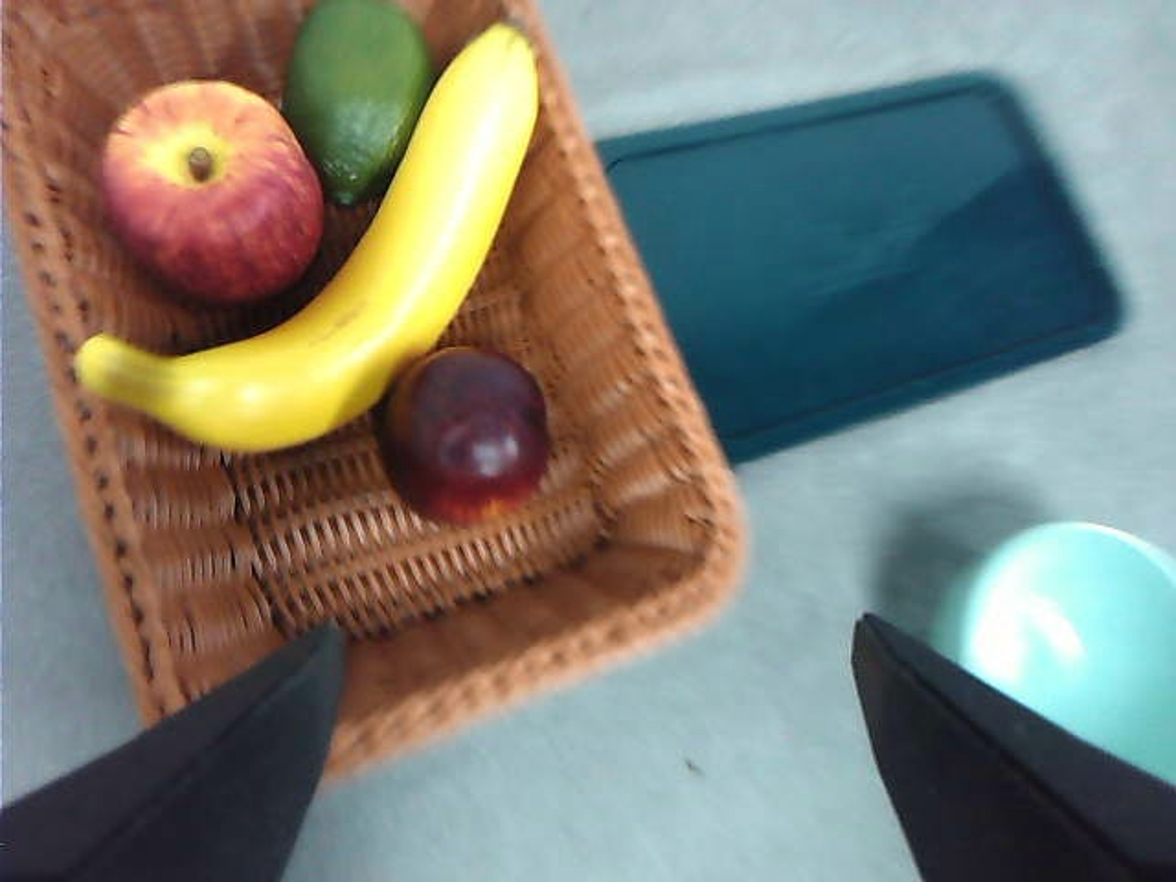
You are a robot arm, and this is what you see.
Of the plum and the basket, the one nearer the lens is the plum.
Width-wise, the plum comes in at 59 millimetres.
